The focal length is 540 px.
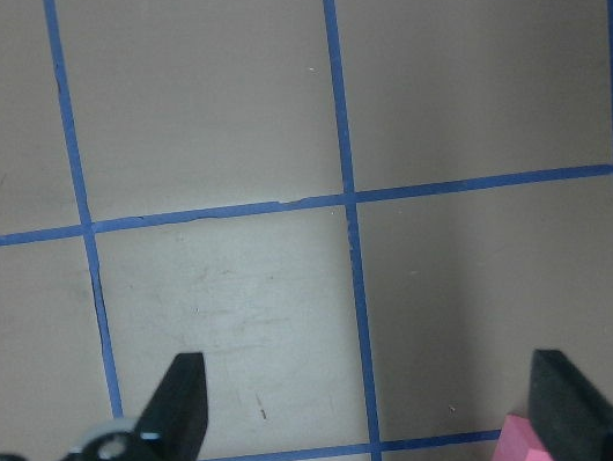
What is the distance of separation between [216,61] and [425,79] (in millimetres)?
180

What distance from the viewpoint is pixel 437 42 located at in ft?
1.498

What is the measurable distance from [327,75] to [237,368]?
277 mm

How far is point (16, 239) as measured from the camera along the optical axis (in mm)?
498

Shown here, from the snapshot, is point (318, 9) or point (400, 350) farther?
point (400, 350)

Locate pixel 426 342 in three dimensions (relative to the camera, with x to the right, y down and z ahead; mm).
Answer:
(110, 103, 493)

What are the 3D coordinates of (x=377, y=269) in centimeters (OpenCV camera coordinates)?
(6.4, 3.5, 48.6)

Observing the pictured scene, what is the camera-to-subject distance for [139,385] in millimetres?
513

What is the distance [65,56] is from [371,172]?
283 mm

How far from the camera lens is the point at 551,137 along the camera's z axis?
0.462m

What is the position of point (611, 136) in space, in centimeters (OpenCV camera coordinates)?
(26.5, -8.2, 45.9)

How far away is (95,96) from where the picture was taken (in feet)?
1.566

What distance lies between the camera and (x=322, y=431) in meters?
0.510

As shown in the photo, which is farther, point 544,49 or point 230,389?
point 230,389

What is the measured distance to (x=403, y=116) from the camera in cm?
46.6

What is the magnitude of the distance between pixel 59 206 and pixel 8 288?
3.62 inches

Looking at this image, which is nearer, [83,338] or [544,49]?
[544,49]

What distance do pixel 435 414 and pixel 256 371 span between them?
17.3 cm

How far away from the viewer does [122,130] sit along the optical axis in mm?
480

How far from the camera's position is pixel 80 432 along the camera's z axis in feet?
1.713

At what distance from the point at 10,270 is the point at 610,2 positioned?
0.576 meters
